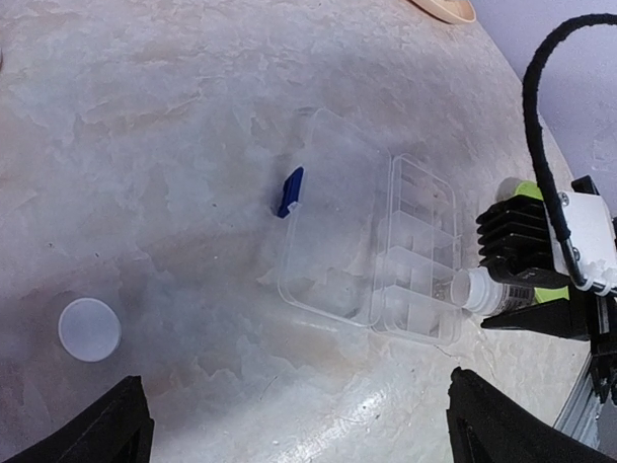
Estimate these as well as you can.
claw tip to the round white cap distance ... 0.098 metres
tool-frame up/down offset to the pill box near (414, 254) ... down 0.041 metres
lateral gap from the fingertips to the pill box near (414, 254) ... right 0.085 metres
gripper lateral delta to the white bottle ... right 0.118 metres
